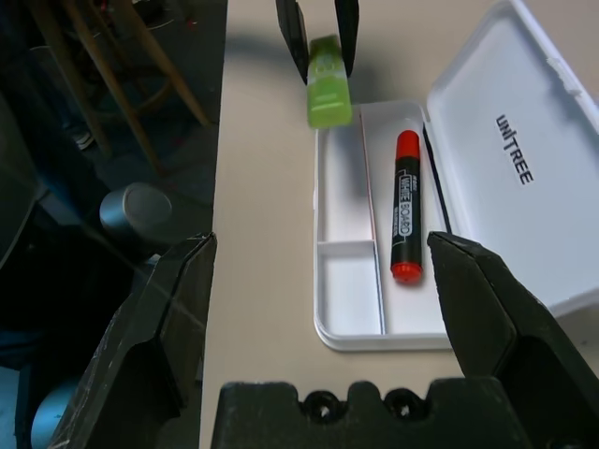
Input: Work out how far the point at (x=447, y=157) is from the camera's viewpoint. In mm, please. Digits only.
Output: 253
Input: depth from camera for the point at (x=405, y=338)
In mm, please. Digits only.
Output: 191
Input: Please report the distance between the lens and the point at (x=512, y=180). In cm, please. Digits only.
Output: 19.4
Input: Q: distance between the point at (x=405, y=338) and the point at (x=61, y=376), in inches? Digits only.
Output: 13.0
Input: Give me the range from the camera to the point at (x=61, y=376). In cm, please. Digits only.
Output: 34.6
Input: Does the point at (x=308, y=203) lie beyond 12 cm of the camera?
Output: Yep
